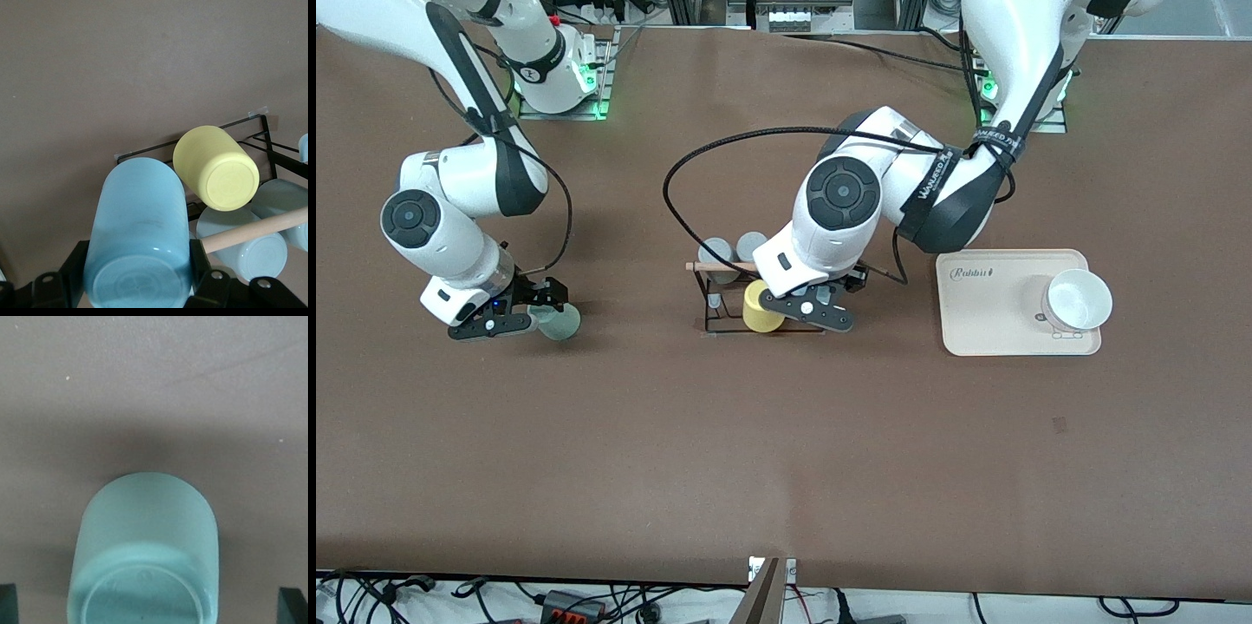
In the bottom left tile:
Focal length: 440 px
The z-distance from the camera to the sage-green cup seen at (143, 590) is 16.5cm.
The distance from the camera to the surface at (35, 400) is 23.5cm.
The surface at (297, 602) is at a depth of 13.5cm.
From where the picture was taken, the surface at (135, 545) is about 16.5cm away.
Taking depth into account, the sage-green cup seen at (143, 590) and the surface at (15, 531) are 11.3cm apart.
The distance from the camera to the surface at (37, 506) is 24.7cm.
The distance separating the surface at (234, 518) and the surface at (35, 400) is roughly 12.4cm.
